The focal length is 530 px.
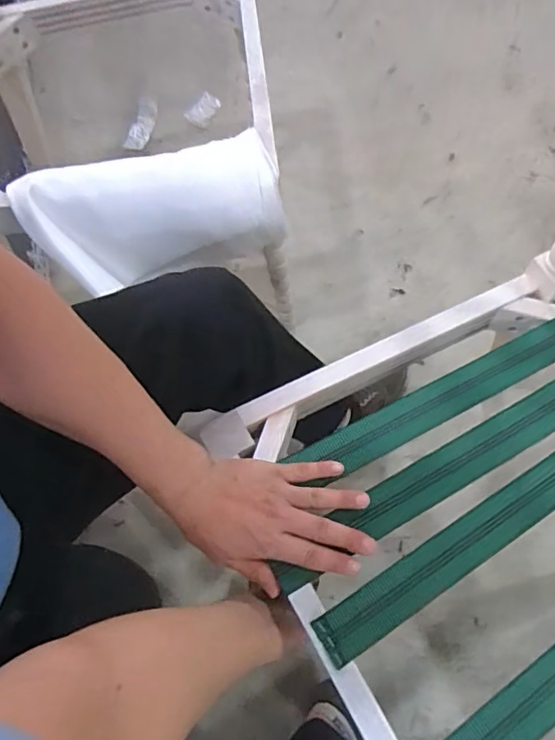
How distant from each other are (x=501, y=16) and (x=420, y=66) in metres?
0.295

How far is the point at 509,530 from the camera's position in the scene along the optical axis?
0.504 metres

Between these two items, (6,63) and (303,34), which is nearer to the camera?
(6,63)

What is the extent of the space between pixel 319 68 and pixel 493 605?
1.360 metres

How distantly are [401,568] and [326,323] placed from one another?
25.31 inches

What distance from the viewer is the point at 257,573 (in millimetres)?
497

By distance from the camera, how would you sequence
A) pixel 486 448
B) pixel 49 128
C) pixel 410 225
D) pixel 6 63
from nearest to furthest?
1. pixel 486 448
2. pixel 6 63
3. pixel 410 225
4. pixel 49 128

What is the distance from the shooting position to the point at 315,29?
1.475 m

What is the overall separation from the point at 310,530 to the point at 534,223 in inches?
37.49

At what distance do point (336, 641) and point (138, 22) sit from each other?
1683 millimetres

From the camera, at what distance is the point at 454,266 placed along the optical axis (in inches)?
43.87

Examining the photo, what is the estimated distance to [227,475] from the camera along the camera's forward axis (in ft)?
1.661

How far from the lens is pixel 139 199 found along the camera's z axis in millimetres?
716

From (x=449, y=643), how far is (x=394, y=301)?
645mm

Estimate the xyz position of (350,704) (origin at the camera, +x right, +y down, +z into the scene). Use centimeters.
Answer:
(6.4, 28.8, 44.5)

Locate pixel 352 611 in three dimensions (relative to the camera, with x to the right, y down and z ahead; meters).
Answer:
(0.070, 0.223, 0.480)

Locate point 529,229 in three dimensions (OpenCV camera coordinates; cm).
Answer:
(55.0, -30.4, 113.0)

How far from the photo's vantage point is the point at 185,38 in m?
1.511

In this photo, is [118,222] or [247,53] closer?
[118,222]

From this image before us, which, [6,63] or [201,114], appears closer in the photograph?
[6,63]

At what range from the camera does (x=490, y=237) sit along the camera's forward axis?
1.138m

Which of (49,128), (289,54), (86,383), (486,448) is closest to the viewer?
(86,383)

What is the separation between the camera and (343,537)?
49.9 centimetres
